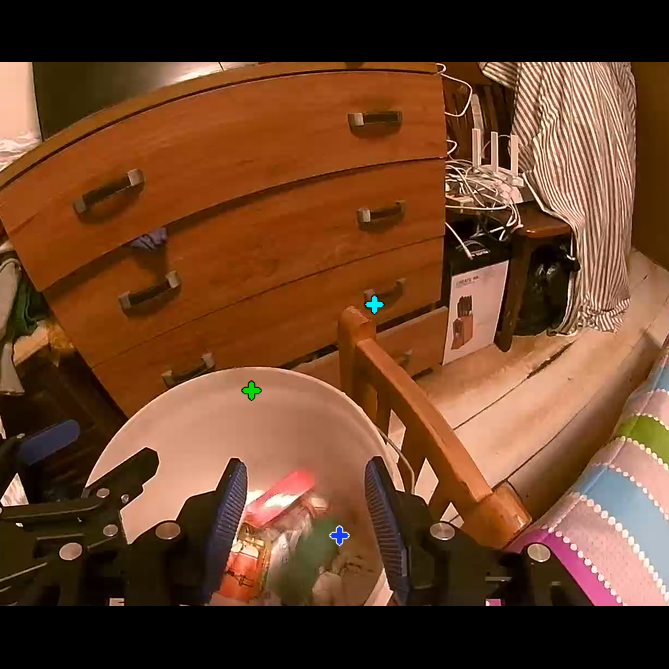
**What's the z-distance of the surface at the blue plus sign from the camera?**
269 mm

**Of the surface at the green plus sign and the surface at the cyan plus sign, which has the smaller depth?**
the surface at the green plus sign

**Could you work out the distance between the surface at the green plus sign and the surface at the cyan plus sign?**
481 mm

